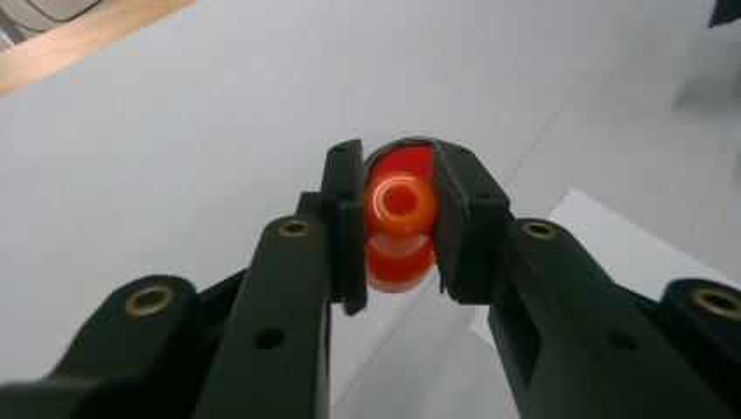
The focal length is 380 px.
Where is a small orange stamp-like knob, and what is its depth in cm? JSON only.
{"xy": [399, 196], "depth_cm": 10.6}
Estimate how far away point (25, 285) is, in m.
0.178
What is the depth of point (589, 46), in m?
0.289
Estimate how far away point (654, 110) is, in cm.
24.9
